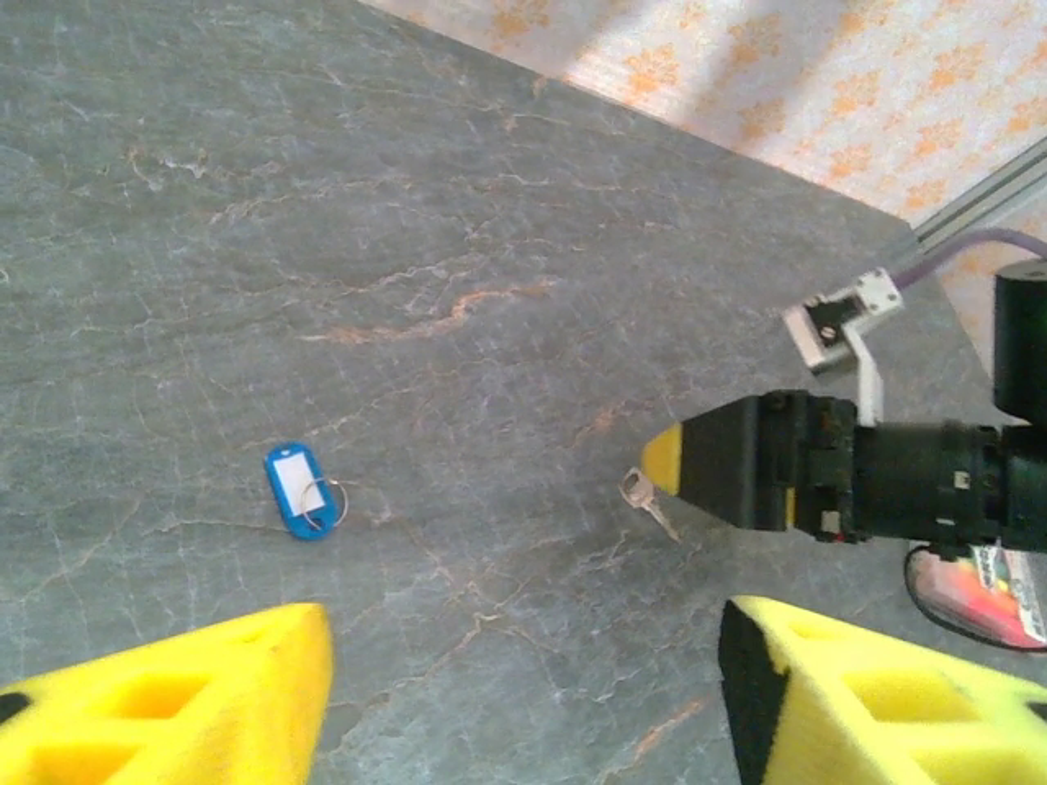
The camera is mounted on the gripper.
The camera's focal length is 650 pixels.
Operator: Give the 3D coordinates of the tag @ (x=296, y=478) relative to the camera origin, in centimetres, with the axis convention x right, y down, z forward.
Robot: (-10.0, 3.9, 29.4)
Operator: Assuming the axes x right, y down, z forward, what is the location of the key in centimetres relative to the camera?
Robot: (7.0, 5.6, 39.2)
